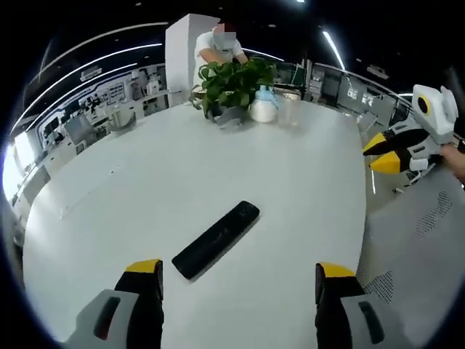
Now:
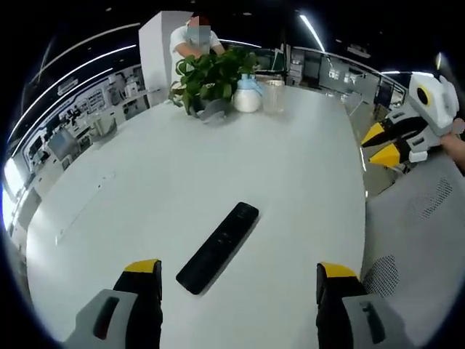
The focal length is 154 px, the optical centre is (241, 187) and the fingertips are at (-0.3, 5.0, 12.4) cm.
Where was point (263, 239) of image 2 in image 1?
[260, 238]
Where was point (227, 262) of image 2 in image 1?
[223, 253]
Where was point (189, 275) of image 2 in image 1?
[186, 260]
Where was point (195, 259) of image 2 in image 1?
[194, 247]
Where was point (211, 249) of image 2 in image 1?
[209, 240]
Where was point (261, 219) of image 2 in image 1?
[261, 219]
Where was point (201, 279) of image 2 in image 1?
[197, 266]
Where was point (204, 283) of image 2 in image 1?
[198, 269]
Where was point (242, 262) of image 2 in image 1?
[239, 255]
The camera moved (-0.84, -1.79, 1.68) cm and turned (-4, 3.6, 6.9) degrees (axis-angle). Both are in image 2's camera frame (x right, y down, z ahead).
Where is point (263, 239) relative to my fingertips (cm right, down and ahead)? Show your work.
In image 1: (260, 238)
Lens distortion: too large to triangulate
Depth by eye ≈ 20.8 cm
Right of the camera ≈ 3.2 cm
Down from the camera ≈ 7.5 cm
Offset = (right, down, depth) - fingertips = (3.2, 7.5, 20.8) - (-0.3, 5.0, 12.4) = (3.5, 2.5, 8.4) cm
Between the fingers? no
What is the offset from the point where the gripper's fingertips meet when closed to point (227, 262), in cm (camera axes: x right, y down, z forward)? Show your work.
In image 1: (223, 253)
Lens distortion: small
Without the rotation = (223, 253) rotated by (4, -3.6, -6.9) degrees = (221, 243)
Shift in y = 243 - 262 = -19 px
Pixels from centre = 243 - 187 = 56 px
Depth = (focal length · move down - pixels from centre · move ahead) / shift = (154 · (-1.79) - 56 · 1.68) / (-19) = (-275.66 - 94.08) / (-19) = -369.74 / (-19) = 19.5 cm
Right of the camera ≈ -1.9 cm
Down from the camera ≈ 10.4 cm
Offset = (right, down, depth) - fingertips = (-1.9, 10.4, 19.5) - (-0.3, 5.0, 12.4) = (-1.6, 5.4, 7.1) cm
Between the fingers? no
